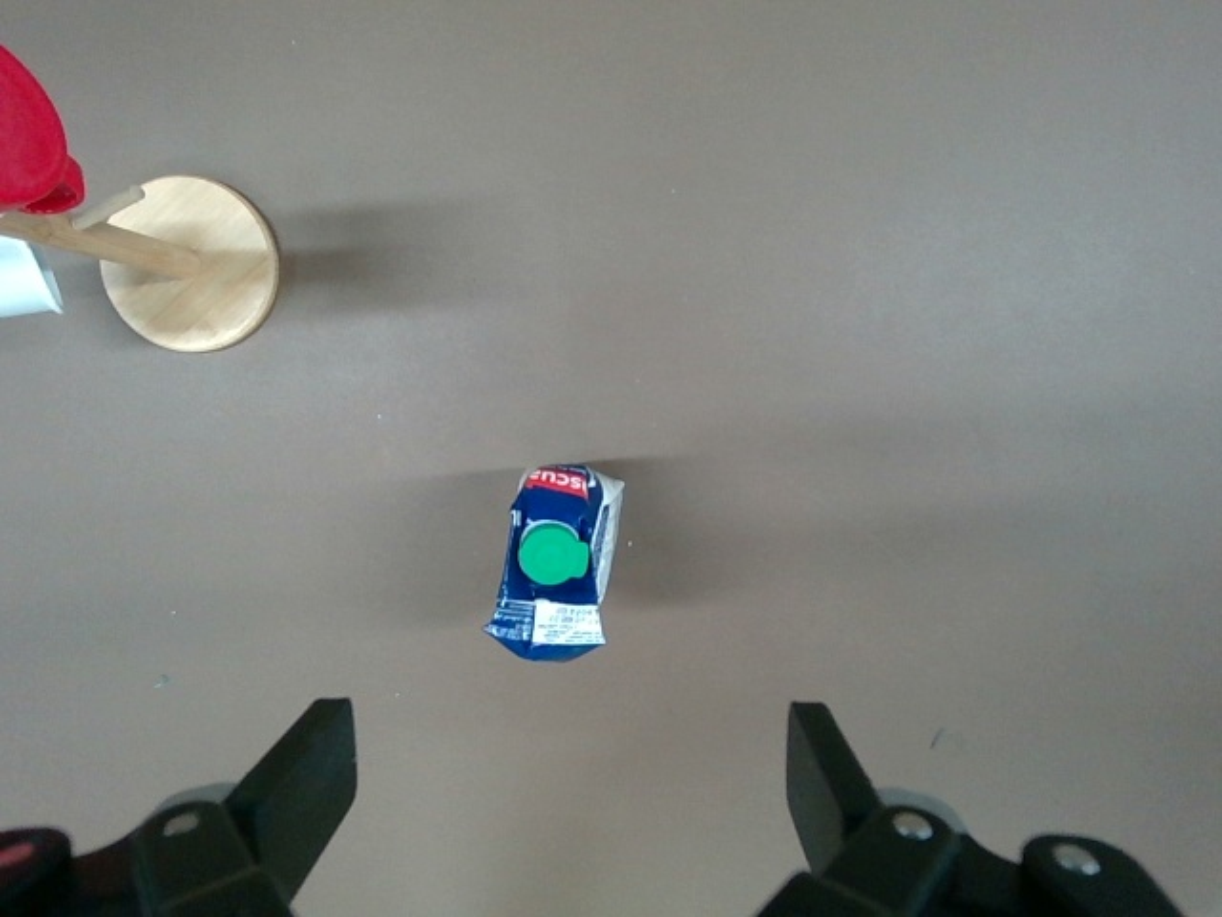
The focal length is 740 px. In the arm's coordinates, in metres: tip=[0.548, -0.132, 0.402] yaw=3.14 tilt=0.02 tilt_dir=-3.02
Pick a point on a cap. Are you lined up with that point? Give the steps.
Cap: pixel (554, 554)
Where the gripper would land: (587, 550)
Offset right in the image ≈ -0.017 m
Offset up in the image ≈ -0.001 m
Image right, in the arm's axes = (cos(yaw), sin(yaw)) = (cos(3.14), sin(3.14)) = (-1.000, 0.002)
Image up, in the arm's axes = (-sin(yaw), cos(yaw)) = (-0.002, -1.000)
Move = offset right * image right + offset up * image up = -0.017 * (-1.000, 0.002) + (-0.001) * (-0.002, -1.000) = (0.017, 0.001) m
Target = tip + move = (0.548, -0.132) + (0.017, 0.001) = (0.565, -0.131) m
Distance to move = sqrt(0.017^2 + 0.001^2) = 0.017 m
Lined up (within 0.02 m)? 0.017 < 0.02, so yes
